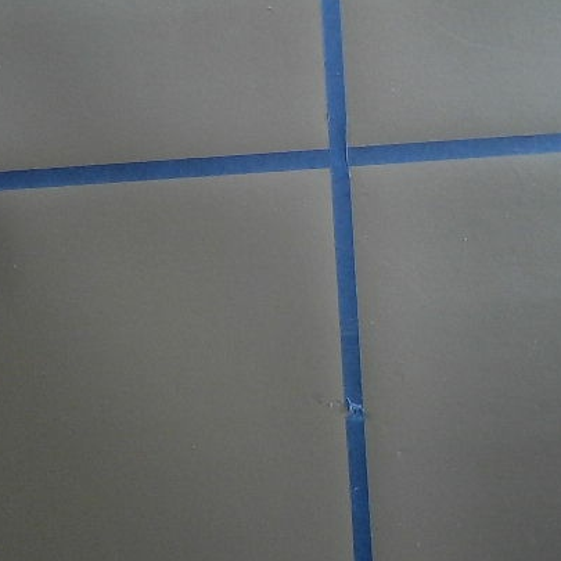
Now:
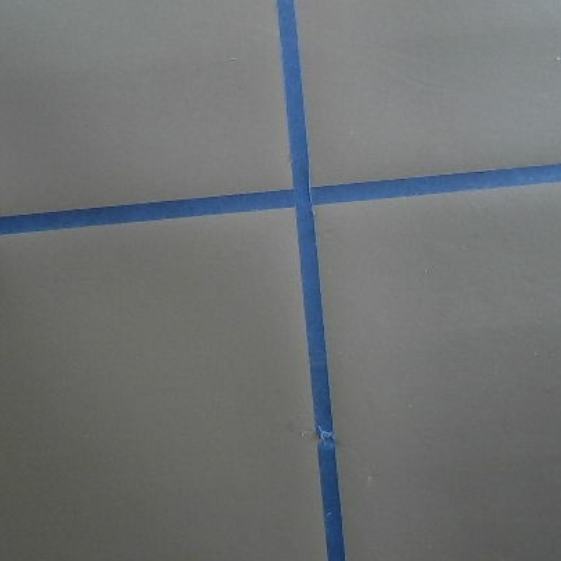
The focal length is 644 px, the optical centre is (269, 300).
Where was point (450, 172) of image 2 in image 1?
[495, 135]
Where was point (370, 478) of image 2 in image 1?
[399, 453]
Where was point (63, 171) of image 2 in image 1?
[85, 123]
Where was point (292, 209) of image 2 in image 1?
[327, 170]
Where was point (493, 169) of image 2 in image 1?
[541, 133]
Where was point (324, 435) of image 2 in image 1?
[354, 408]
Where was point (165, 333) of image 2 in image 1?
[190, 297]
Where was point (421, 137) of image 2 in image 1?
[466, 97]
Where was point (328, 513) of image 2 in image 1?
[355, 488]
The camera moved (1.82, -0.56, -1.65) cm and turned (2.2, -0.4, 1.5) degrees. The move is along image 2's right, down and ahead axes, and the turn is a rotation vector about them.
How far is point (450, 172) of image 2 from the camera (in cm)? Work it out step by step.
Match in image 1: (495, 135)
Lens distortion: small
Without the rotation = (495, 135) rotated by (-2.2, 0.4, -1.5) degrees = (494, 155)
Shift in x = 494 − 450 = 44 px
Pixels from centre = 494 − 269 = 225 px
Depth = (focal length × move right − pixels from centre × move ahead) / shift = (644 × 1.82 − 225 × (-1.65)) / 44 = (1172.08 − (-371.25)) / 44 = 1543.33 / 44 = 35.1 cm
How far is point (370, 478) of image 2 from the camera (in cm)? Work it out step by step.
Match in image 1: (399, 453)
Lens distortion: small
Without the rotation = (399, 453) rotated by (-2.2, 0.4, -1.5) degrees = (409, 476)
Shift in x = 409 − 370 = 39 px
Pixels from centre = 409 − 269 = 140 px
Depth = (focal length × move right − pixels from centre × move ahead) / shift = (644 × 1.82 − 140 × (-1.65)) / 39 = (1172.08 − (-231)) / 39 = 1403.08 / 39 = 36.0 cm
